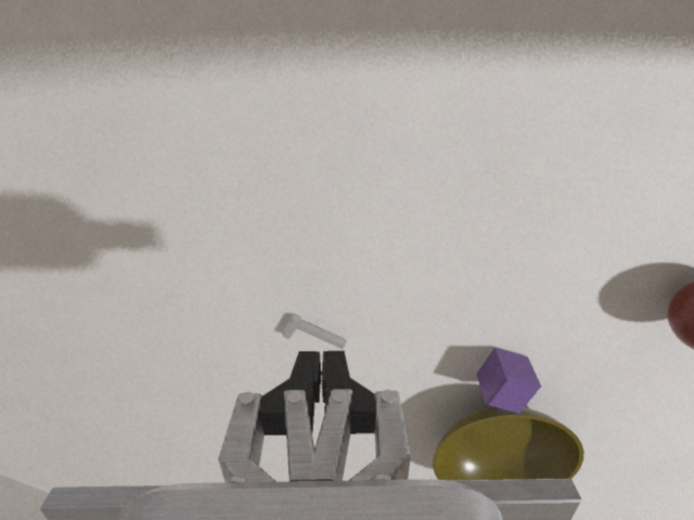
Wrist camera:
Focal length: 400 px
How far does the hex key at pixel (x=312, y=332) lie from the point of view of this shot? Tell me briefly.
Approximately 26 cm.
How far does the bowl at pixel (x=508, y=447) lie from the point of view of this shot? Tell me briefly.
Approximately 31 cm.
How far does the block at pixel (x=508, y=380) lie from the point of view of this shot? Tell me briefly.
Approximately 24 cm.
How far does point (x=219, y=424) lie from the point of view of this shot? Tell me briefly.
Approximately 32 cm.
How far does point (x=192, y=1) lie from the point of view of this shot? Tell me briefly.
Approximately 17 cm.
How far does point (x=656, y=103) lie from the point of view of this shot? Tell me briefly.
Approximately 18 cm.
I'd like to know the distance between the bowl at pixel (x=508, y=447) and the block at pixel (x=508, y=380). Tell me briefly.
Just about 10 cm.
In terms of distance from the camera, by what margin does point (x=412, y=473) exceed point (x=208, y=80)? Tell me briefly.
Looks like 15 cm.
